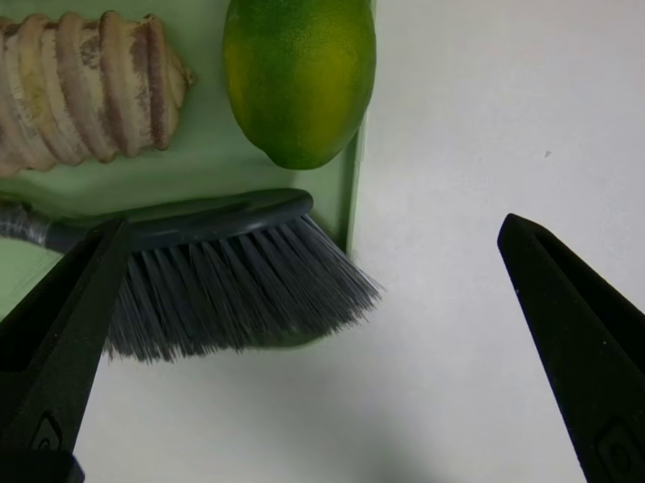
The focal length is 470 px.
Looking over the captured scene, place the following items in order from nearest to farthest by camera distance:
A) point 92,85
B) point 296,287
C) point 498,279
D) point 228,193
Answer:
point 92,85
point 296,287
point 228,193
point 498,279

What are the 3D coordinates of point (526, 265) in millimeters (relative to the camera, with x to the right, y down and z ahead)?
(44, 5, 108)

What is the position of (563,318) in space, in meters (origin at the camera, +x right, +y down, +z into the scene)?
(0.045, 0.015, 0.093)

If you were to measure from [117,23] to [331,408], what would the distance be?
250 mm

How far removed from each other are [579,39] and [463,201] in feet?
0.31

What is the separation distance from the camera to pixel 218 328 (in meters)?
0.23

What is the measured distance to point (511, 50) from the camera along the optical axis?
24.3 centimetres

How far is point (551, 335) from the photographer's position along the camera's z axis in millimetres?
97

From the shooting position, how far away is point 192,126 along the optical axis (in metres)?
0.24

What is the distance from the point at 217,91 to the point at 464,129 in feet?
0.42

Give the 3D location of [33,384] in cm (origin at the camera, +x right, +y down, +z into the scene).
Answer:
(-4.3, 2.1, 6.5)

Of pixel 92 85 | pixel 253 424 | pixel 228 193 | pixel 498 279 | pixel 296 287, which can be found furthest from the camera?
pixel 253 424

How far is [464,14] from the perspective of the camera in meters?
0.24

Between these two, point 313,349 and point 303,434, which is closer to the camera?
point 313,349

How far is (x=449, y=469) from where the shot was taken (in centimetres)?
32.8

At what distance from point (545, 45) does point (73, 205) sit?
10.20 inches

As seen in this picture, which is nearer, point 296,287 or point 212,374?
point 296,287

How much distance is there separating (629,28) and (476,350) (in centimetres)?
18.8

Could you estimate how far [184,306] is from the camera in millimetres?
229

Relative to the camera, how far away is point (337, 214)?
261 mm

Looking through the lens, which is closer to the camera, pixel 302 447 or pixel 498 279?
pixel 498 279

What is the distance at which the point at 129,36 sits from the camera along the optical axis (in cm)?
19.4

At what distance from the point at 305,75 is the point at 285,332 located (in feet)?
0.40
